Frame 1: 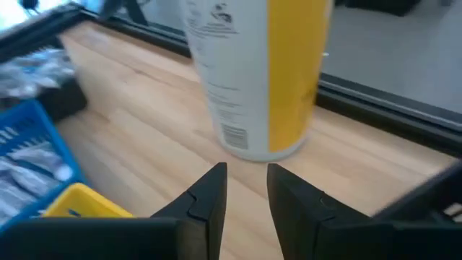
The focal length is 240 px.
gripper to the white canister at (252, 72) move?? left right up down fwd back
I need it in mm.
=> Move 5 mm right, 38 mm up and 62 mm forward.
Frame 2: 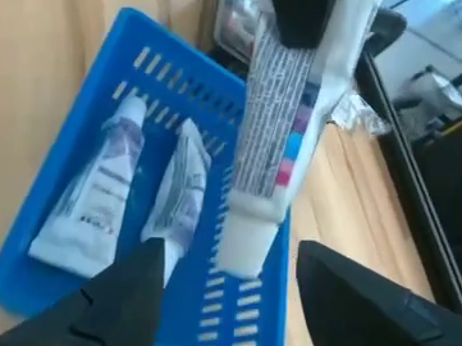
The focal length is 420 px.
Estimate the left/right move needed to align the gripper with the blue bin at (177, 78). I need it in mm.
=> Roughly 23 mm left.
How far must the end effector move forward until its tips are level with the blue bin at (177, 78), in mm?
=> 138 mm.
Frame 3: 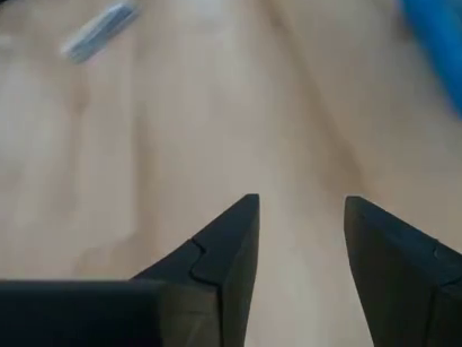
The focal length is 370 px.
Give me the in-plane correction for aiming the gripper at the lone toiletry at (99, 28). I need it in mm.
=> Move the gripper 184 mm left and 37 mm up.
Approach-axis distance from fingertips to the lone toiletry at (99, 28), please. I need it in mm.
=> About 283 mm along the axis.
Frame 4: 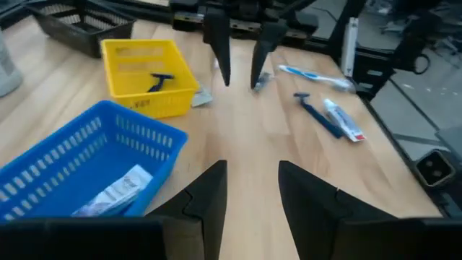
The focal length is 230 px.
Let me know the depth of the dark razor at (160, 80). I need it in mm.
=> Approximately 393 mm.
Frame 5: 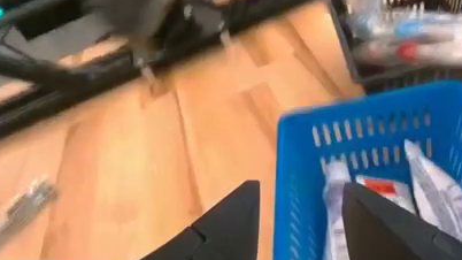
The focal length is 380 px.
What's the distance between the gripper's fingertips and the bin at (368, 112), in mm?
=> roughly 138 mm
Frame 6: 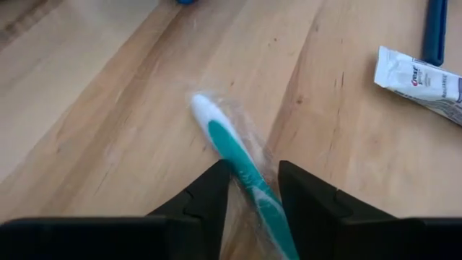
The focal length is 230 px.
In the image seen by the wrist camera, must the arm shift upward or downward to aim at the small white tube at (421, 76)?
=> Move up in the image.
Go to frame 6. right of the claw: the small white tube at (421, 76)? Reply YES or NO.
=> YES.
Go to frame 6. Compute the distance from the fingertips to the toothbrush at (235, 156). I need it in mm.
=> Close to 13 mm.
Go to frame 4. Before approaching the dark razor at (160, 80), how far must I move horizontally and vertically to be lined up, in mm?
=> I'd say 133 mm left and 3 mm up.
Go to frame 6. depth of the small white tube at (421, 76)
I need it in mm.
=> Maybe 137 mm.
